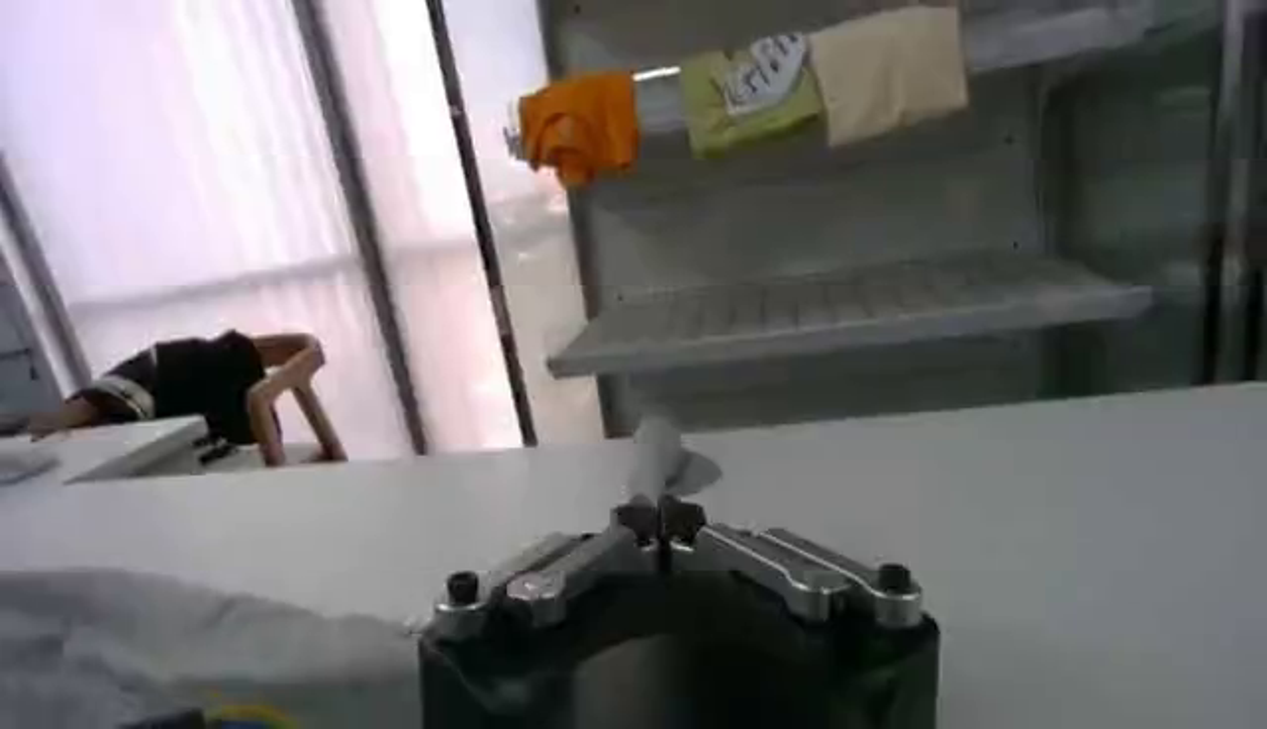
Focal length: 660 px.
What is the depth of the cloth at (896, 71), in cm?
86.2
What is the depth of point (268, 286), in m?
1.964
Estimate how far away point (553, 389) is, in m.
1.160
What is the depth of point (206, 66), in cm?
179.2
